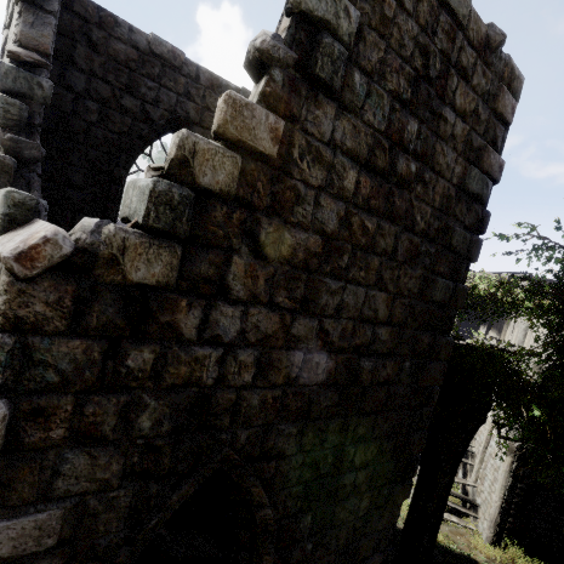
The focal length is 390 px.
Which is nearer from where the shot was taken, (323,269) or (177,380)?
(177,380)

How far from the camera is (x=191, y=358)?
3333 millimetres

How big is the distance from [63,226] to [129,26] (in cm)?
398

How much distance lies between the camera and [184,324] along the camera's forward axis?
10.6ft

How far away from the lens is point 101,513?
3089 millimetres

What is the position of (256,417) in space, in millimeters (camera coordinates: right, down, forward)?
(-257, 1398, 3936)

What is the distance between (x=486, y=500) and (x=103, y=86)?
17205 mm

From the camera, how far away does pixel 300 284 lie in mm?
3961

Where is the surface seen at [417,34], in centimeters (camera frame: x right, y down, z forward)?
(151, -272, 435)

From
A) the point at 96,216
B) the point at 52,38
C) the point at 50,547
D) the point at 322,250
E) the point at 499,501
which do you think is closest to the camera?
the point at 50,547

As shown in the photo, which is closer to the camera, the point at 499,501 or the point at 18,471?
the point at 18,471

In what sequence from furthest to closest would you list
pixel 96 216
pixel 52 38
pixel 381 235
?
1. pixel 96 216
2. pixel 52 38
3. pixel 381 235

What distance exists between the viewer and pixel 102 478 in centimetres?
304

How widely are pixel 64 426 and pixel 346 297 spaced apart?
2.96 m

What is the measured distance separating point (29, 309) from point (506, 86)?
21.9 feet

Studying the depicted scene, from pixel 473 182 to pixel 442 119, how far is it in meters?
1.16

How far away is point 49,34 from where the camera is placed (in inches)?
217

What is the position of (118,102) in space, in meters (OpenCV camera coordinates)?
(-3.15, -3.45, 7.69)

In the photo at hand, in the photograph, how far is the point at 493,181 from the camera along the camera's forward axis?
6.08 meters

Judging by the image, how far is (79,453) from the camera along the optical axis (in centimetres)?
289

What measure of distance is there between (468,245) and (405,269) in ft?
5.22

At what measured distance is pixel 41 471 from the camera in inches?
108

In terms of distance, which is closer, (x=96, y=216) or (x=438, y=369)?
(x=438, y=369)
